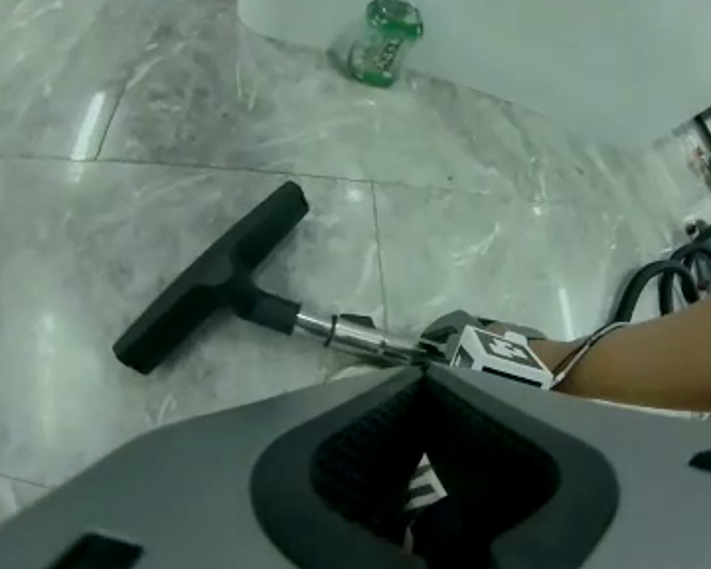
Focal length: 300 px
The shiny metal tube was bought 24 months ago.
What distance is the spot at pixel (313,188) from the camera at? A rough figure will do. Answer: 43 cm
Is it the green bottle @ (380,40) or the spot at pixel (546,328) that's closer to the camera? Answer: The green bottle @ (380,40)
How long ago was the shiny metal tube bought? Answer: 24 months ago
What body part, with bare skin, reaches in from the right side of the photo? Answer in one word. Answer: Arm
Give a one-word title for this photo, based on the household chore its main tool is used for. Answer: Cleaning
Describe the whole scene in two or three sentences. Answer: A black T-shaped vacuum head on a shiny metal tube is held above a grey marble-look floor. A green container stands near a white surface at the top, and a person's forearm and some black hose are at the right. The grey body of the gripper fills the bottom of the view.
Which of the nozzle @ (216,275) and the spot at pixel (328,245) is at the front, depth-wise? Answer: The nozzle @ (216,275)
